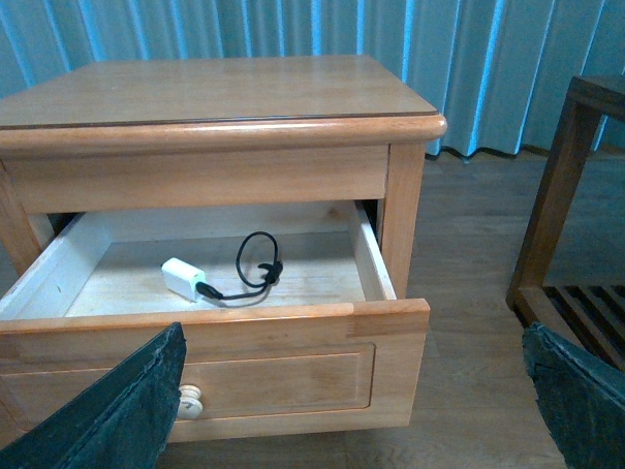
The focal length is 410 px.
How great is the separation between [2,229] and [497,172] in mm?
1587

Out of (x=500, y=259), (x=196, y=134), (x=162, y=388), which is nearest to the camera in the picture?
(x=162, y=388)

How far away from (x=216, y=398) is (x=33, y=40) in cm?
137.9

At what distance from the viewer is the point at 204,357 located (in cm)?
30.7

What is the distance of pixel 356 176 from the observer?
0.42 metres

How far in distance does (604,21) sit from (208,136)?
5.532 feet

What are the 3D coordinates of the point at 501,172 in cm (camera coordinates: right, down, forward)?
(73.6, -24.4, 159.5)

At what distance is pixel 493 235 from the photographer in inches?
46.36

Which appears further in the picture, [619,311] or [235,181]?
[619,311]

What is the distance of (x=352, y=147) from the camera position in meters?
0.41

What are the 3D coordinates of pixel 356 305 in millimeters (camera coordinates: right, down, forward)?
(32, 52, 300)

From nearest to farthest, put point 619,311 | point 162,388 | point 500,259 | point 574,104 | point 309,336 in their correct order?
point 162,388 → point 309,336 → point 574,104 → point 619,311 → point 500,259

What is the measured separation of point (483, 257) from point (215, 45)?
1.06 m

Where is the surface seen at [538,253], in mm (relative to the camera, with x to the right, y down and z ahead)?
(453, 38, 816)

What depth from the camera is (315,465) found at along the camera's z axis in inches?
23.47

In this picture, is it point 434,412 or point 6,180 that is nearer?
point 6,180

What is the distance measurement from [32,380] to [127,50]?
4.223 ft

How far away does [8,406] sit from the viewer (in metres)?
0.32

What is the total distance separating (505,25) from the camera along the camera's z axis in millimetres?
1473

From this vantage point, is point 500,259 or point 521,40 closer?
point 500,259

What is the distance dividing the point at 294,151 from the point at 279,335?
187 mm

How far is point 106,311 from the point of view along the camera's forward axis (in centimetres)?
45.2

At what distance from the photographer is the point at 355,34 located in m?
1.46
